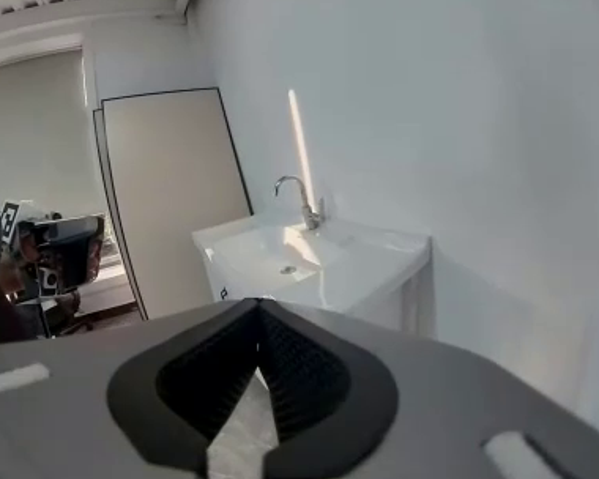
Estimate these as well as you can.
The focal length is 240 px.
Q1. Camera distance of the vanity at column 317, row 256? Use centimetres. Just the number.
A1. 85.1

Q2. Camera distance of point column 282, row 185? Use centimetres. Just the number.
A2. 129.6

Q3. Camera distance of point column 234, row 268? Use centimetres. Just the number.
A3. 82.7

